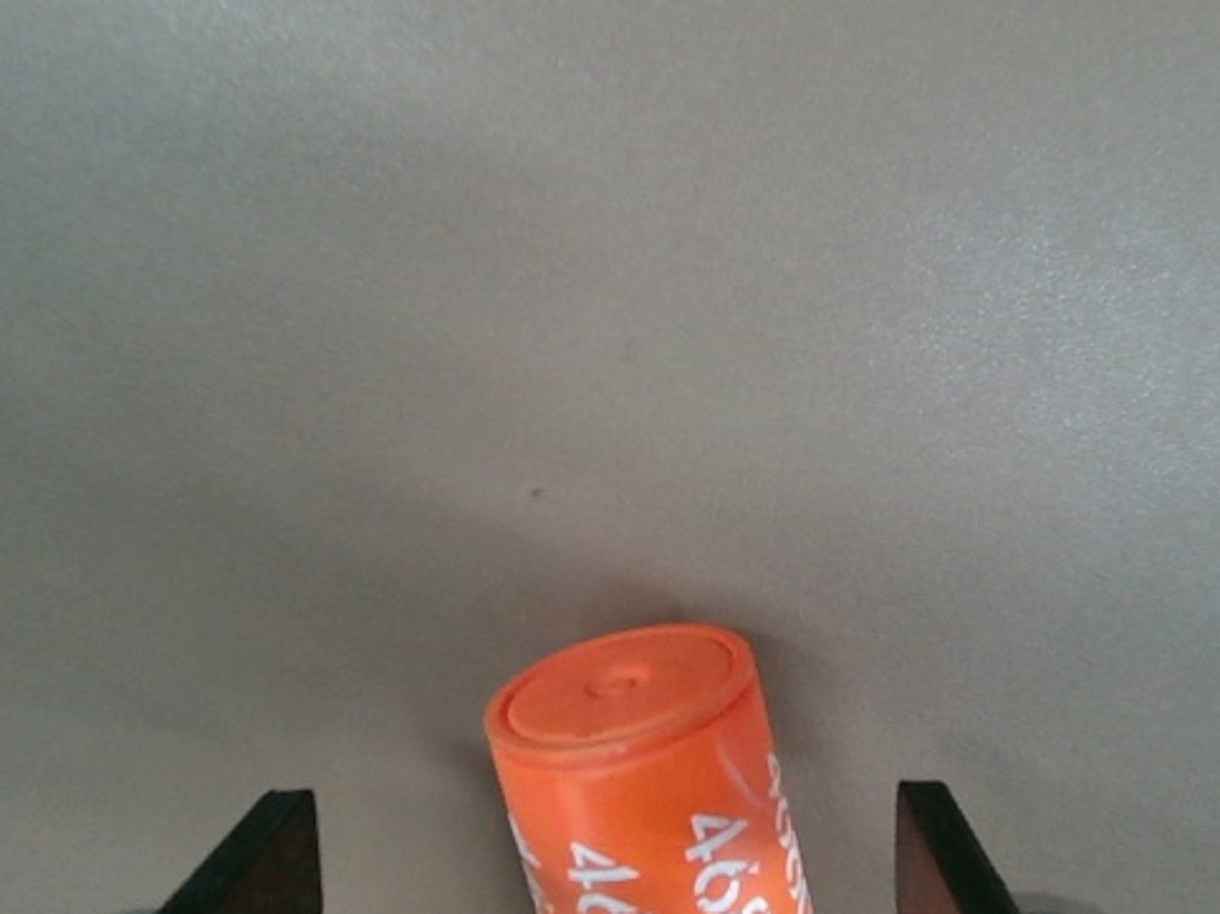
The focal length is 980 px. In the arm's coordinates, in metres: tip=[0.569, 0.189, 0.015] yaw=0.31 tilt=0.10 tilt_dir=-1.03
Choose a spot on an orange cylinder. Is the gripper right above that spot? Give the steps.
Orange cylinder: pixel (663, 831)
Spot straight below the gripper: (613, 807)
Error right in the picture ≈ 0.008 m
Error up in the picture ≈ 0.007 m (measured parallel to the ground, though from here the point appears below the landing spot)
Picture right, in the arm's axes = (cos(yaw), sin(yaw)) = (cos(0.31), sin(0.31)) = (0.952, 0.305)
Picture up, in the arm's axes = (-sin(yaw), cos(yaw)) = (-0.305, 0.952)
Move = error right · picture right + error up · picture up = 0.008 · (0.952, 0.305) + 0.007 · (-0.305, 0.952) = (0.005, 0.009) m
Goal = tip + move = (0.569, 0.189) + (0.005, 0.009) = (0.574, 0.198) m
Distance to move = √(0.005² + 0.009²) = 0.010 m
Lined up (within 0.02 m)? 0.010 < 0.02, so yes
